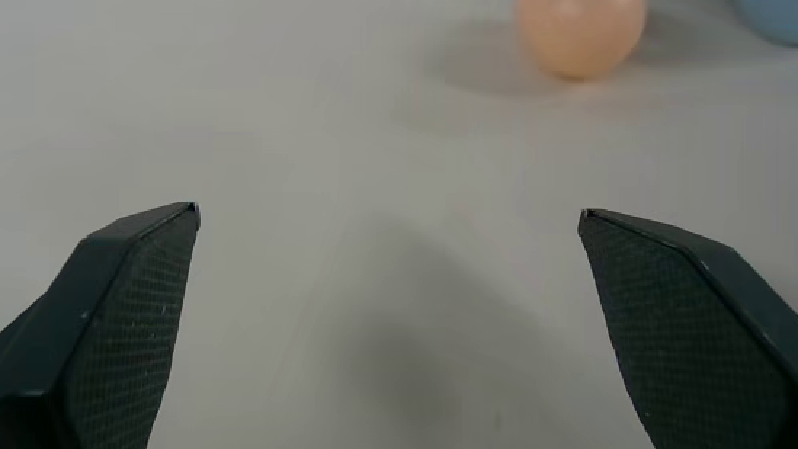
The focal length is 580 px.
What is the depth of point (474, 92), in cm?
18.4
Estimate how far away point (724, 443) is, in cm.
6.5
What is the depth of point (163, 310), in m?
0.08
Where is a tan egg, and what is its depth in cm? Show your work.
Location: (579, 6)
Edge pixels: (515, 10), (646, 10)
Apparent size = 646 - 515 = 131 px
True size ≈ 3.8 cm
Distance from the camera = focal length × true size / apparent size = 580 × 3.8 / 131 = 16.8 cm
